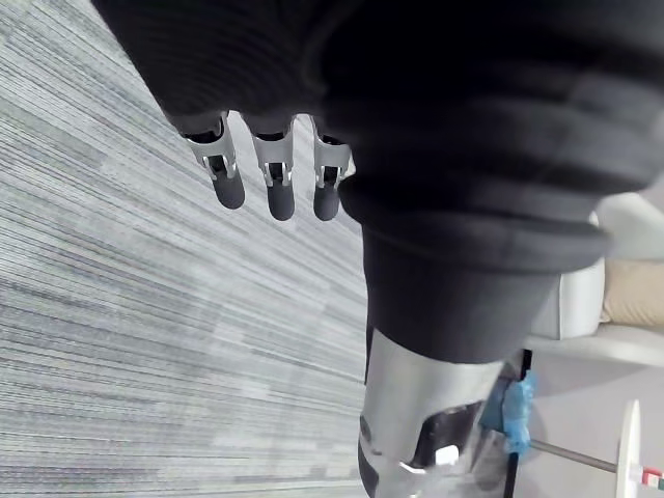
> Give the depth of the surface at (194, 30) relative to the camera. Give it in inches.
2.3 in.
> Estimate how far from the lens the surface at (90, 286) is. Give it in inches.
19.2 in.
> Of the surface at (381, 329) and the surface at (89, 332), which has the smaller depth?
The surface at (381, 329).
> Identify whichever of the surface at (178, 470) and the surface at (107, 66) lies farther from the camera.
The surface at (178, 470).
> Compute the norm of the vector from the surface at (178, 470) to the surface at (90, 286). Give it in inches.
14.9 in.
> What distance separates the surface at (561, 329) from the camera in inches?
56.1 in.
